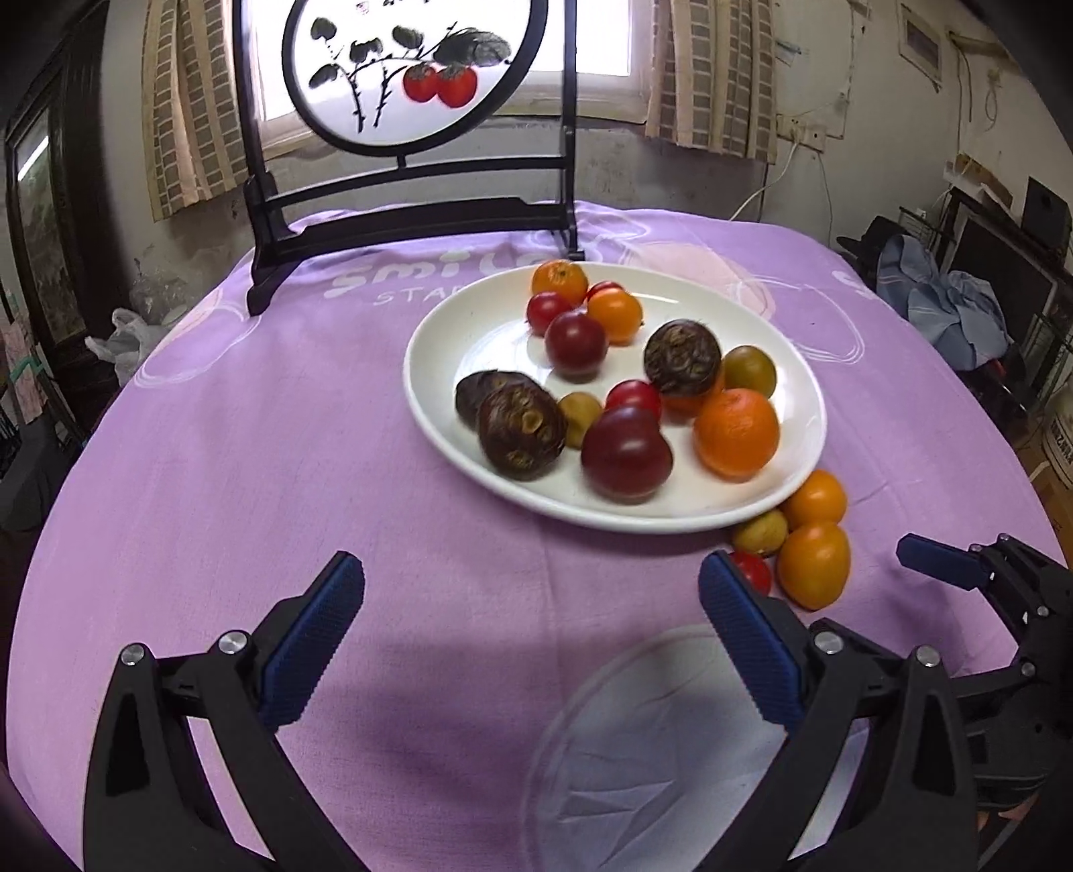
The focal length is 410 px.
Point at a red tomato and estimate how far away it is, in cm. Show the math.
Position in the image: (635, 392)
Opposite edges: (610, 391), (662, 403)
Size in the image = sqrt((662 - 610)^2 + (403 - 391)^2) = 53 px
Physical size ≈ 2.8 cm
Distance = focal length * physical size / size in the image = 410 * 2.8 / 53 = 21.7 cm
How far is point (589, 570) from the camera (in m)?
0.173
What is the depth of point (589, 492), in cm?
19.2
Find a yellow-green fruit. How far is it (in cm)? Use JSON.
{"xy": [762, 537], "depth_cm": 16.2}
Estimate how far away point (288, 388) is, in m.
0.256
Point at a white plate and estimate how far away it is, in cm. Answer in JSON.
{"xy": [478, 328], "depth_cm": 28.5}
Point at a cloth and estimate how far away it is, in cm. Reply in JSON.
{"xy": [512, 643], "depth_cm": 15.2}
